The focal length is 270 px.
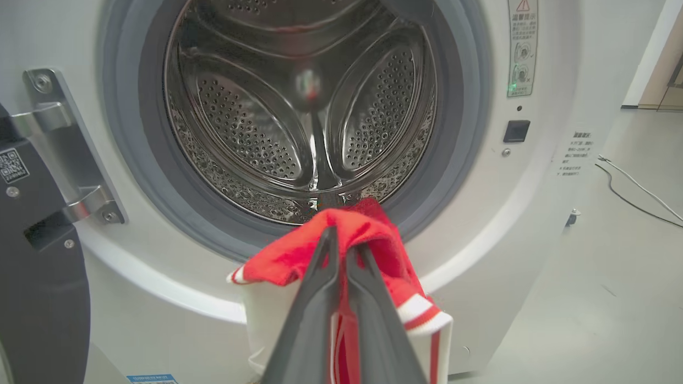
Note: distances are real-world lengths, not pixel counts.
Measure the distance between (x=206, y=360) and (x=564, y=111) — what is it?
45.1 centimetres

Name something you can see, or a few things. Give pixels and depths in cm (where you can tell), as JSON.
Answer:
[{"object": "door hinge", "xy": [68, 159], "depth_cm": 19.6}, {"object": "steel drum", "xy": [300, 105]}]

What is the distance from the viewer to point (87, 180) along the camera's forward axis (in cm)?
20.7

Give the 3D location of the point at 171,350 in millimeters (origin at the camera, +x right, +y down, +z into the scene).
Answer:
(-199, 186, 299)

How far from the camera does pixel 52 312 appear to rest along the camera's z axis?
175 mm

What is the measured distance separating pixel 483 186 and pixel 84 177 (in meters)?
0.342

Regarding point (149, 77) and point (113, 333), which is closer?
point (149, 77)

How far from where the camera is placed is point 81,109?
0.611ft

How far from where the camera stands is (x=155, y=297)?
0.257 meters

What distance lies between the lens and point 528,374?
42.7cm

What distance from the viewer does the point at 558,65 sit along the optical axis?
0.209 metres

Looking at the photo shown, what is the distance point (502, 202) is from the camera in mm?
265

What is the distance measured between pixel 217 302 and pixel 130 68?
0.749 ft

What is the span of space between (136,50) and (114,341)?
307mm

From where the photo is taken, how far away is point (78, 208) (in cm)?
19.6

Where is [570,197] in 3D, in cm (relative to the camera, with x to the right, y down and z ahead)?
(22.2, 0.5, 25.7)

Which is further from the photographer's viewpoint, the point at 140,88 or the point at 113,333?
the point at 113,333
